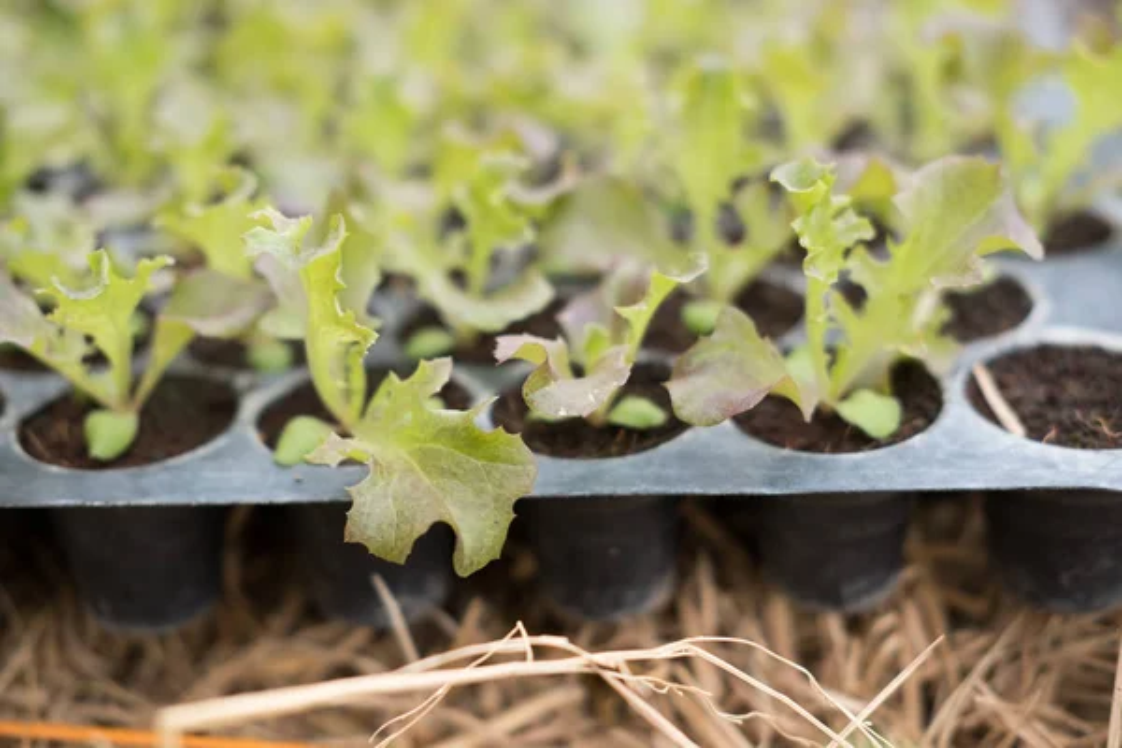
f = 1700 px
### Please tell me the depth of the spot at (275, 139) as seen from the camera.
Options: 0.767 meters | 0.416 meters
0.416 meters

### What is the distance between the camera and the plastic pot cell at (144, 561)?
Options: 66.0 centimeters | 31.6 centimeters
31.6 centimeters

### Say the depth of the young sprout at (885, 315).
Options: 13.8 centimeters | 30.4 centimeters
30.4 centimeters

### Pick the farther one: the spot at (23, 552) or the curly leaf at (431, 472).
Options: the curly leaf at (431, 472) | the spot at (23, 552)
the spot at (23, 552)

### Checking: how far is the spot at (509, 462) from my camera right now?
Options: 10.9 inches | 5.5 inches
10.9 inches

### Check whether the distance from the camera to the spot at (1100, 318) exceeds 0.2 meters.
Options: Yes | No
Yes

